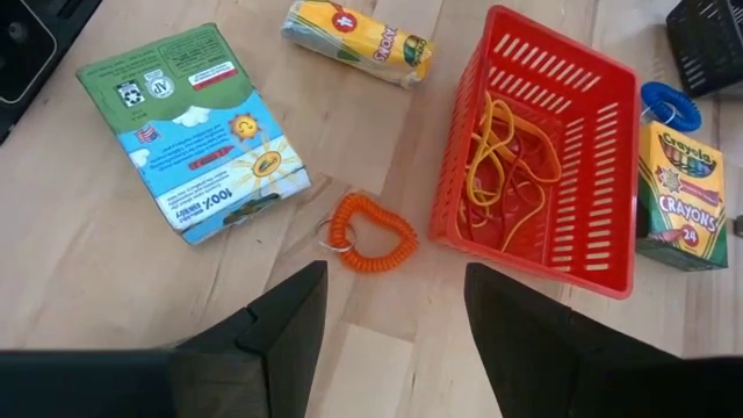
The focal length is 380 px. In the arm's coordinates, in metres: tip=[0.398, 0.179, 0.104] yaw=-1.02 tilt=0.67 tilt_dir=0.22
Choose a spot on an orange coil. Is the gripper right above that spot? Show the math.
Orange coil: pixel (354, 203)
Going straight down, the gripper lands at: (335, 295)
Error right in the picture ≈ 0.008 m
Error up in the picture ≈ 0.054 m
Picture right, in the arm's axes = (cos(yaw), sin(yaw)) = (cos(-1.02), sin(-1.02)) = (0.523, -0.852)
Picture up, in the arm's axes = (-sin(yaw), cos(yaw)) = (0.852, 0.523)
Move = error right · picture right + error up · picture up = 0.008 · (0.523, -0.852) + 0.054 · (0.852, 0.523) = (0.050, 0.021) m
Target = tip + move = (0.398, 0.179) + (0.050, 0.021) = (0.448, 0.200) m
Distance to move = √(0.050² + 0.021²) = 0.054 m
Lined up (within 0.02 m)? 0.054 ≥ 0.02, so no
